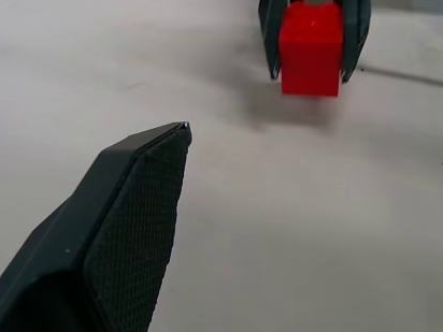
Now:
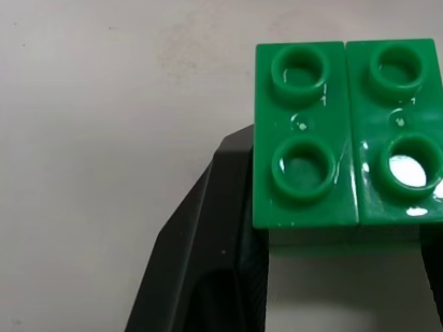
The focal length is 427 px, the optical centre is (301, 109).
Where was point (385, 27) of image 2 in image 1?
[327, 150]
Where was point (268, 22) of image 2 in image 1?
[258, 143]
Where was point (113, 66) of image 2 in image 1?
hidden
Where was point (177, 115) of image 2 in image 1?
[197, 187]
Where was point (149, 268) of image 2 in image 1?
on the gripper
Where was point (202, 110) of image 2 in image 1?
[211, 186]
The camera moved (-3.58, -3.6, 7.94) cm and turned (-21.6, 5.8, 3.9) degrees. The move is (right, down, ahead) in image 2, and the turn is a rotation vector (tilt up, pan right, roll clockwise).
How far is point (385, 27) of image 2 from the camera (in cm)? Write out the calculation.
Match in image 1: (327, 150)
Lens distortion: small
With the camera's turn undone = (327, 150) rotated by (21.6, -5.8, -3.9) degrees = (281, -15)
Disparity in x = 281 - 385 = -104 px
Pixels from centre = 281 - 301 = -20 px
Depth = (focal length × move right - pixels from centre × move ahead) / disparity = (427 × (-3.58) - (-20) × 7.94) / (-104) = (-1528.66 - (-158.8)) / (-104) = -1369.86 / (-104) = 13.2 cm
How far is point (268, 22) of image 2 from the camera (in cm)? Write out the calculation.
Match in image 1: (258, 143)
Lens distortion: small
With the camera's turn undone = (258, 143) rotated by (21.6, -5.8, -3.9) degrees = (207, -18)
Disparity in x = 207 - 268 = -61 px
Pixels from centre = 207 - 301 = -94 px
Depth = (focal length × move right - pixels from centre × move ahead) / disparity = (427 × (-3.58) - (-94) × 7.94) / (-61) = (-1528.66 - (-746.36)) / (-61) = -782.3 / (-61) = 12.8 cm
